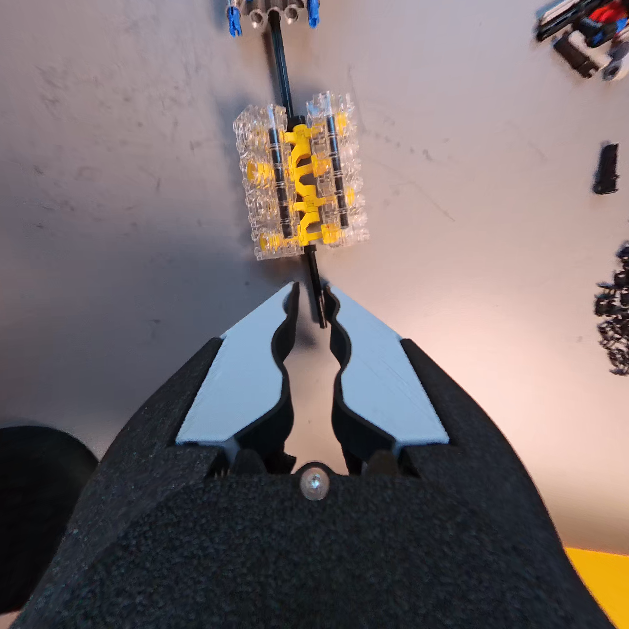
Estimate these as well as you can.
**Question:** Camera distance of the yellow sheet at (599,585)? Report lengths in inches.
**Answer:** I'd say 6.6 inches.

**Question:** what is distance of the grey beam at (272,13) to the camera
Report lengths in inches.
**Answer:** Looks like 4.7 inches.

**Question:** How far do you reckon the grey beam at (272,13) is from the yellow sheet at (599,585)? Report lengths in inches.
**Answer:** Just about 14.6 inches.

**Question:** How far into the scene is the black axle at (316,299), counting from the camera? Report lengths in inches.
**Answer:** Its depth is about 6.1 inches.

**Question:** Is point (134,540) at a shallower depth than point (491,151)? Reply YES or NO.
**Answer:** YES

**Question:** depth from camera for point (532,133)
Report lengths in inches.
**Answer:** About 5.5 inches.

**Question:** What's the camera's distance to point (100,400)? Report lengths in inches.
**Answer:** 6.7 inches from the camera.

